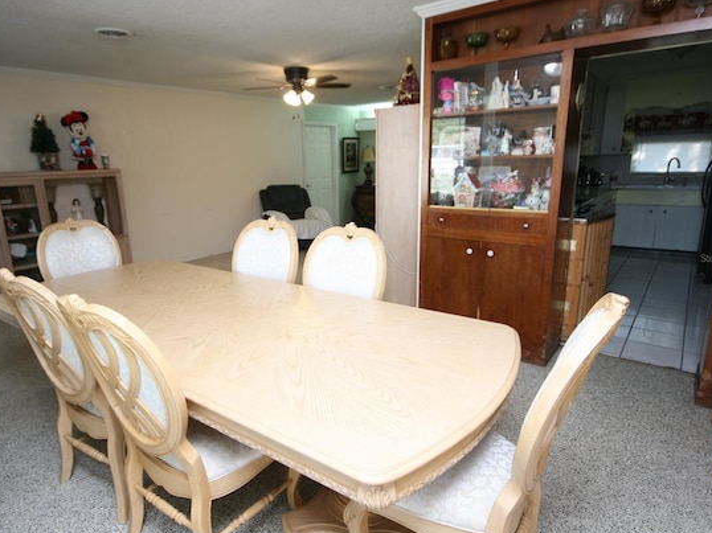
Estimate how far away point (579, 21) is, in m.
2.34
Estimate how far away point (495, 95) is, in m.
2.73
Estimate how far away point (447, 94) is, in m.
2.83
